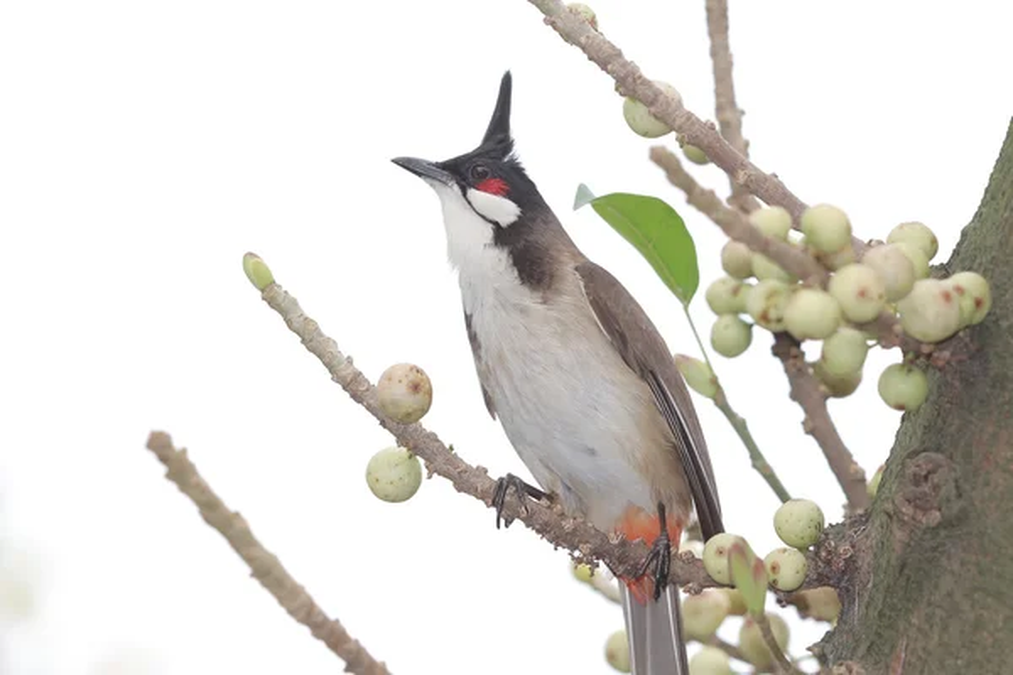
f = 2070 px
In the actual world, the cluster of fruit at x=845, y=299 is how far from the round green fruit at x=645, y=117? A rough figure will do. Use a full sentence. The actual distance between the cluster of fruit at x=845, y=299 and the round green fruit at x=645, y=117 is close to 110 millimetres.
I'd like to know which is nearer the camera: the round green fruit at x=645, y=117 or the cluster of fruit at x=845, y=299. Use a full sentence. From the camera's viewpoint, the closer of the round green fruit at x=645, y=117 and the cluster of fruit at x=845, y=299 is the cluster of fruit.
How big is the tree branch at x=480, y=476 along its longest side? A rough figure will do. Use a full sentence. The longest measurement of the tree branch at x=480, y=476 is around 152 millimetres.
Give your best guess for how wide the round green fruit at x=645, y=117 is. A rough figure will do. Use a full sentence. The round green fruit at x=645, y=117 is roughly 14 millimetres across.
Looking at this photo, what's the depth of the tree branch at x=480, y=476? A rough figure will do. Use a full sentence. From where the picture was taken, the tree branch at x=480, y=476 is about 499 millimetres away.
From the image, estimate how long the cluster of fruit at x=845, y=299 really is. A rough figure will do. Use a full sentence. The physical length of the cluster of fruit at x=845, y=299 comes to roughly 58 millimetres.
